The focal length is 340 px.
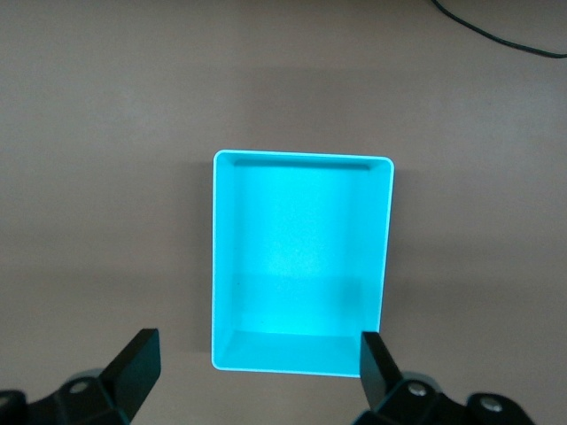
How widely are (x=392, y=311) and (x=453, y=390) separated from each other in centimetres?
18.1

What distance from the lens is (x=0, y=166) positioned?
0.55 m

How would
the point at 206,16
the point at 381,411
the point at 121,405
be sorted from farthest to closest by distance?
1. the point at 206,16
2. the point at 121,405
3. the point at 381,411

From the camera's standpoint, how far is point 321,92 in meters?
0.53

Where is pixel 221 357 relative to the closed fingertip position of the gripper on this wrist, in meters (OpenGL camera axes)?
(-0.084, -0.153, -0.342)

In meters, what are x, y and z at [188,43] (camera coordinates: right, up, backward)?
(-0.149, 0.260, -0.520)

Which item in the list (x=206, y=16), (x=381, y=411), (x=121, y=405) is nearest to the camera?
(x=381, y=411)

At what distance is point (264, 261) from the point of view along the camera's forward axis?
56.3 centimetres

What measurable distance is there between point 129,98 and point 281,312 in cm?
42.1

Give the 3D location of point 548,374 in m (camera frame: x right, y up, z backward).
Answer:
(0.447, -0.272, -0.577)

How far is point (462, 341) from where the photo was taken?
22.57 inches

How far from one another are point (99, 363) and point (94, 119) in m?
0.42

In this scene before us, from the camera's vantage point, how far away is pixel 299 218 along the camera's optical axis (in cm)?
55.0

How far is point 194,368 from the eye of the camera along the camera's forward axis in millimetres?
597

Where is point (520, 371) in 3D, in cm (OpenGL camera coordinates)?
(39.9, -26.8, -57.7)

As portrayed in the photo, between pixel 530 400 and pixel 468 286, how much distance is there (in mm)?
237

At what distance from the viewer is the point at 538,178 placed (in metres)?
0.53

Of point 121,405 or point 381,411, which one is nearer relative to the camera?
point 381,411

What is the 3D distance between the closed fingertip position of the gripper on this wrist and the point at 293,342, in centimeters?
42.7

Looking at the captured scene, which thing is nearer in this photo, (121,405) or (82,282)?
(121,405)

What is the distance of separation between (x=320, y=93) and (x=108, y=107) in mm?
333

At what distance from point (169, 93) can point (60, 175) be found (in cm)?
22.5

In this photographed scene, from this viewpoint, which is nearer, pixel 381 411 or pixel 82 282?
pixel 381 411

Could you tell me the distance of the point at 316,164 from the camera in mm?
529

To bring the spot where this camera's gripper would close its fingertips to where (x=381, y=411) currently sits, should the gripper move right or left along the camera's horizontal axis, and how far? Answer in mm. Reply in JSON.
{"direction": "right", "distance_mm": 37}

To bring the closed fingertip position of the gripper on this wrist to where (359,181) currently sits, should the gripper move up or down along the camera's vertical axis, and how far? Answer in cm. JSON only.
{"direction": "up", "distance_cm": 11.1}

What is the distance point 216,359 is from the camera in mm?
487
